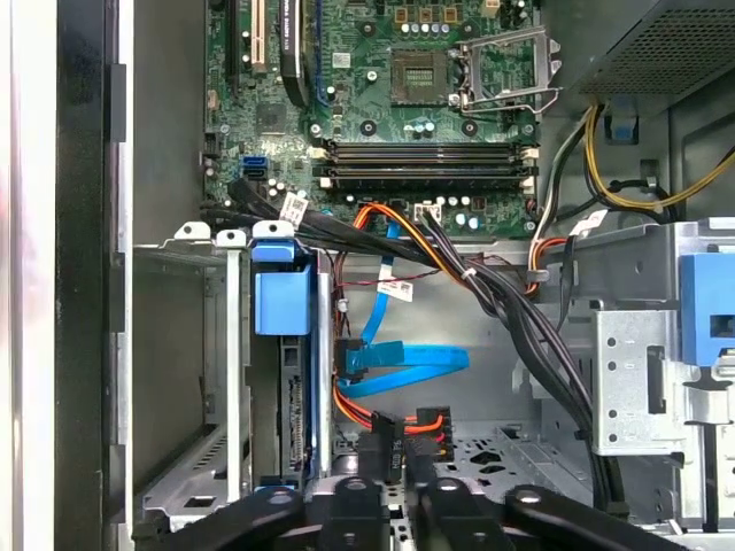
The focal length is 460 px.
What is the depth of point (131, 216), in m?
0.183
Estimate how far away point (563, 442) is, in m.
0.301
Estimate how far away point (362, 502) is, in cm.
10.5
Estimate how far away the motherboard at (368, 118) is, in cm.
34.0
